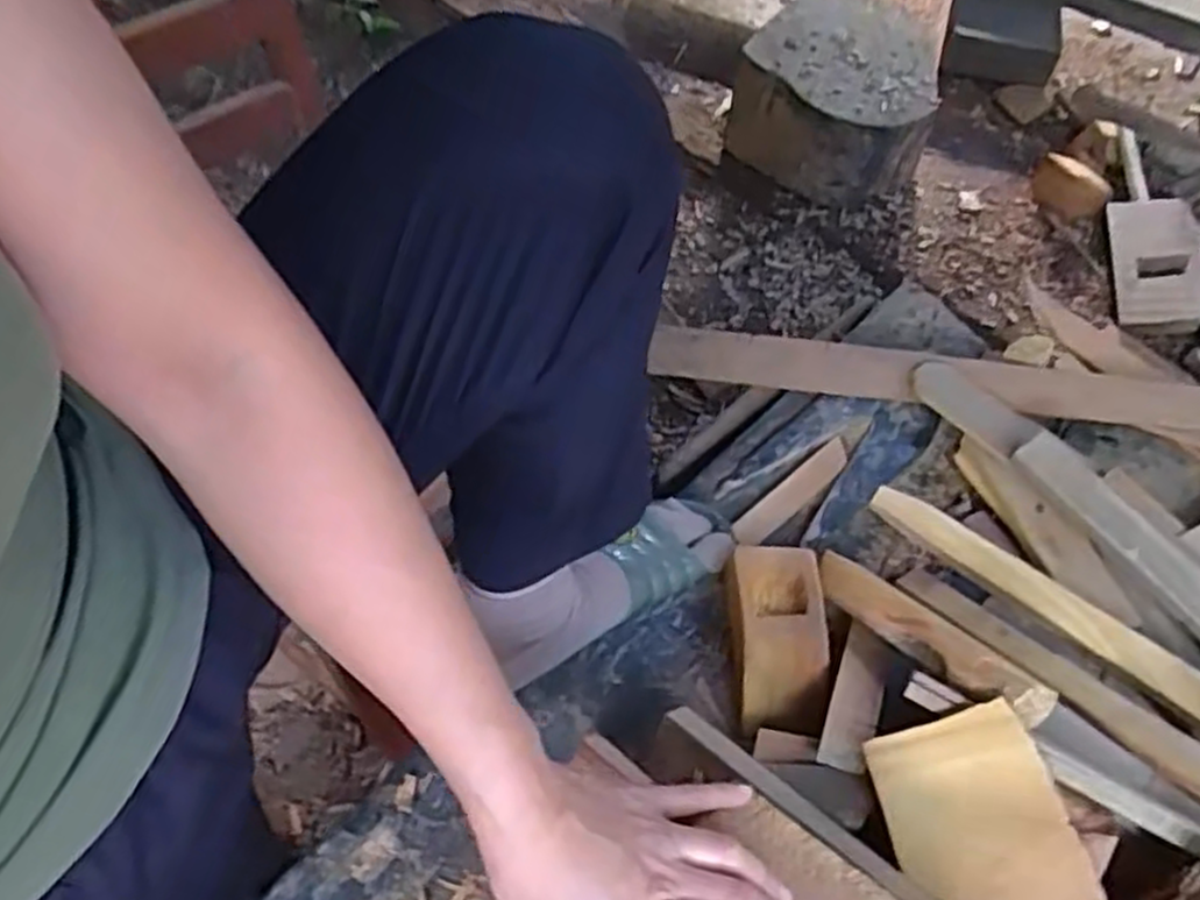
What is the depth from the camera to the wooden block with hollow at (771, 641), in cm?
68.8
